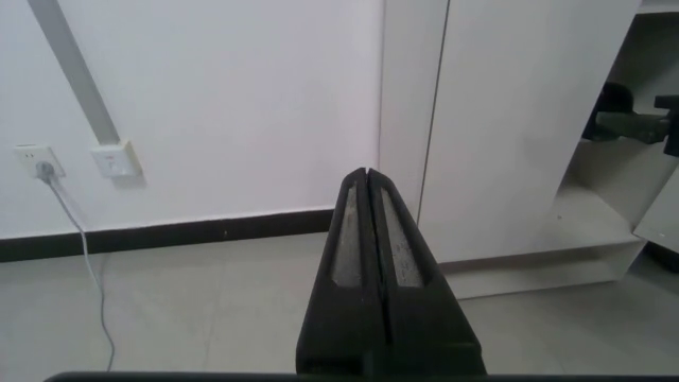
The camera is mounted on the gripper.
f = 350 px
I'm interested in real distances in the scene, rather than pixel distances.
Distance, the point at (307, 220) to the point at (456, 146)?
Roughly 0.476 m

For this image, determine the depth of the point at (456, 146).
Roughly 0.542 m

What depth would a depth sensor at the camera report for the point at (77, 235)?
Roughly 0.838 m

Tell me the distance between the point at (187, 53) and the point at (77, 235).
Roughly 0.538 m

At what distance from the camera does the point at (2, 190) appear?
Roughly 0.757 m

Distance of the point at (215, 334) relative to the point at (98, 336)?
Roughly 0.250 m

